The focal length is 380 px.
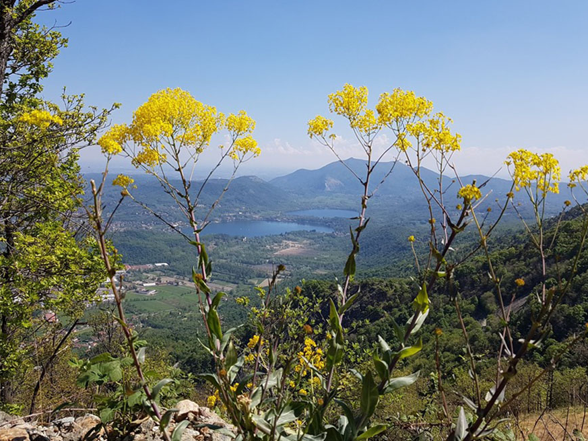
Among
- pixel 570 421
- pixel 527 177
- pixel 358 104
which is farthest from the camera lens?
pixel 570 421

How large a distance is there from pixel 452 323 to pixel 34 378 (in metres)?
41.8

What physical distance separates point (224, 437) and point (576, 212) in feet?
268

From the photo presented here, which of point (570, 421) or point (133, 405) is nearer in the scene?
point (133, 405)

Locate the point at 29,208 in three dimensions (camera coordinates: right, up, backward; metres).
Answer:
(-5.48, 0.25, -7.56)

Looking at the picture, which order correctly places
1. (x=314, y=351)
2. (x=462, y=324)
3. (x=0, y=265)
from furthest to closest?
(x=0, y=265) → (x=314, y=351) → (x=462, y=324)

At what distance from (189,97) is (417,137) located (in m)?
1.70

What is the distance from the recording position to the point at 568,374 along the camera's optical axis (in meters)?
16.7

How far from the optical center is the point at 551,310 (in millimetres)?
1443

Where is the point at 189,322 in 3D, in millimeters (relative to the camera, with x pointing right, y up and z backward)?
(-21453, -20844, -76302)

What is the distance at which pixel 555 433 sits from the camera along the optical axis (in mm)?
7246

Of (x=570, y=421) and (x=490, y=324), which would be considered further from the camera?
(x=490, y=324)

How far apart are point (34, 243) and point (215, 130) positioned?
6421mm

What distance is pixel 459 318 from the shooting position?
5.62 ft

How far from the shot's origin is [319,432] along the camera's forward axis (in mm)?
1874

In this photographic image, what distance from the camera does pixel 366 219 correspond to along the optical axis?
218cm

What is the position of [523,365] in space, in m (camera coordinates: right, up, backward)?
(11.80, -7.48, -19.96)

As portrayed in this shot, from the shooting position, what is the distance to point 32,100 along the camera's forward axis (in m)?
8.72

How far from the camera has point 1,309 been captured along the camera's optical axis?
703 cm

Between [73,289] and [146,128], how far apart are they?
6453 mm

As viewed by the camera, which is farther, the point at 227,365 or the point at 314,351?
the point at 314,351

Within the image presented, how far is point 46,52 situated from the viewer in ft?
23.3

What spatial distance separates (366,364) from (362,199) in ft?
31.8
